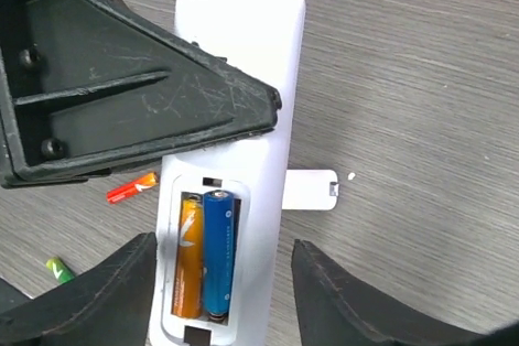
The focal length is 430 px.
Where does the orange battery at (x=188, y=263) sit, left or right, with respect to the gripper? -> left
Closer to the TCP: the blue battery at (x=218, y=202) or the green battery at (x=58, y=269)? -> the blue battery
